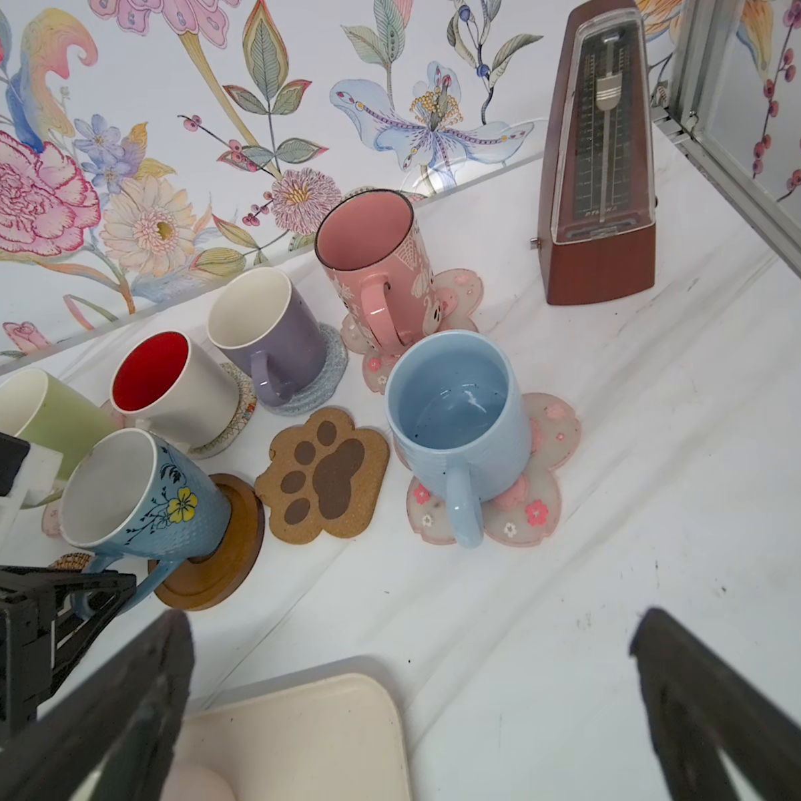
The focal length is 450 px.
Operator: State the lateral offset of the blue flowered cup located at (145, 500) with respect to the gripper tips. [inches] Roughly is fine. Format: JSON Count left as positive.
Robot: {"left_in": 7}
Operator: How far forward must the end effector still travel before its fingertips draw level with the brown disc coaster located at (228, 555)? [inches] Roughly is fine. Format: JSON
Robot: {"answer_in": 9}
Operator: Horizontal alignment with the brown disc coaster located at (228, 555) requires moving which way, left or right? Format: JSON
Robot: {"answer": "left"}
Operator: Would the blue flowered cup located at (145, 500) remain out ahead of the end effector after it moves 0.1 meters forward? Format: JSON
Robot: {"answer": true}
